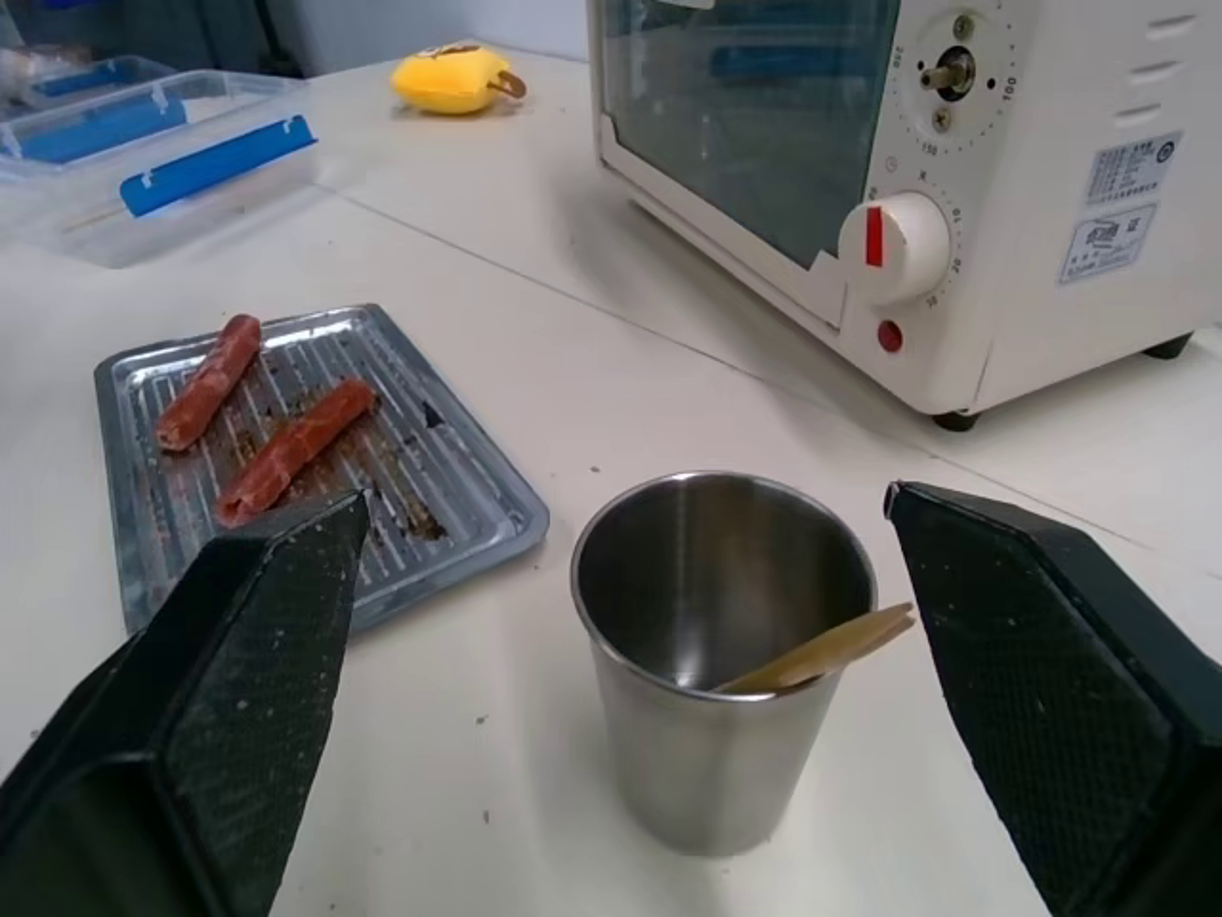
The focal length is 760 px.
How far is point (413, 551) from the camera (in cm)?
27.3
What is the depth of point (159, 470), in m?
0.308
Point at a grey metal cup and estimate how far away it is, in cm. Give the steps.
Location: (707, 572)
Opposite edges: (626, 803), (765, 481)
Span in the image = sqrt((765 - 626)^2 + (803 - 481)^2) = 351 px
Real span: about 9.1 cm
Distance from the camera = focal length * real span / span in the image = 760 * 9.1 / 351 = 19.7 cm
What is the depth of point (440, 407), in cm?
33.7
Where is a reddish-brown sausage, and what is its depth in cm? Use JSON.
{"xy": [188, 415], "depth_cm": 31.7}
